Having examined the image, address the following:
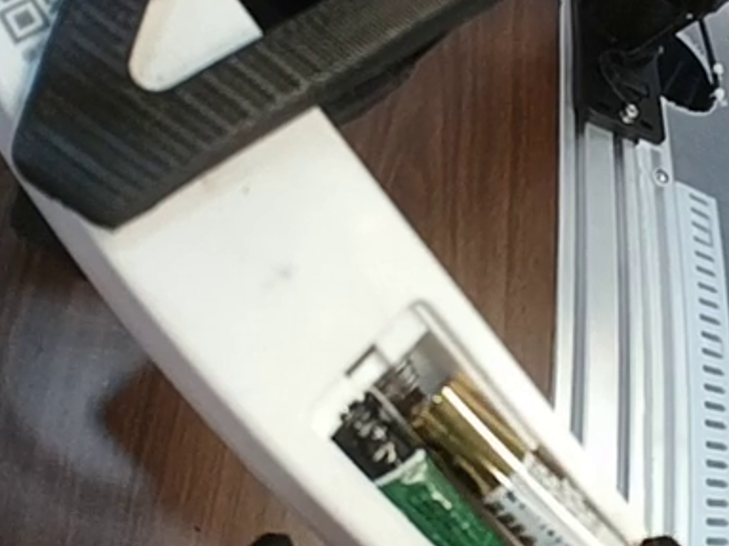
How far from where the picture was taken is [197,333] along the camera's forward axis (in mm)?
71

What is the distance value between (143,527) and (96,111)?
0.676 ft

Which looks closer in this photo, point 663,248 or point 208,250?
point 208,250

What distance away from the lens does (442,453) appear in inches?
3.35

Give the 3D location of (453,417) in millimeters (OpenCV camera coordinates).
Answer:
(12, 20, 84)

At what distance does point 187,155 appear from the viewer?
0.221 feet

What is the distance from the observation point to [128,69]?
2.57 inches

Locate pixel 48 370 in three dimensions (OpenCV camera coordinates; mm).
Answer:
(-128, 39, 236)

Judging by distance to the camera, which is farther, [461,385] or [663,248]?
[663,248]

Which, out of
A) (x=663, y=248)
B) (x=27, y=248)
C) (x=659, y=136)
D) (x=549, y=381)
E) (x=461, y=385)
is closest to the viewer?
(x=461, y=385)

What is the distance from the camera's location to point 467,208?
328 millimetres

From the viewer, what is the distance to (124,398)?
242 millimetres

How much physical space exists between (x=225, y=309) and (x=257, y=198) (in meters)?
0.01

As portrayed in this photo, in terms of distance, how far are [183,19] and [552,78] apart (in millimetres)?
360

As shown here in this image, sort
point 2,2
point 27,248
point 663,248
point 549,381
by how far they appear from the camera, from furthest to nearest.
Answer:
1. point 663,248
2. point 549,381
3. point 27,248
4. point 2,2

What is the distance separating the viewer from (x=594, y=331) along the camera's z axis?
1.055 ft

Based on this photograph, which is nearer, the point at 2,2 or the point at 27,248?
the point at 2,2

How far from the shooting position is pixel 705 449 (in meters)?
0.31

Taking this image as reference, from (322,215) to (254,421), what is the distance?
1.04 inches

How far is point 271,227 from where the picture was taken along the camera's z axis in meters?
0.08

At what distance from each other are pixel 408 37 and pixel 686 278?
13.24 inches

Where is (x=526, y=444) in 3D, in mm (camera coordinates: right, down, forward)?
(23, 25, 88)

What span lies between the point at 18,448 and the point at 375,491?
7.99 inches
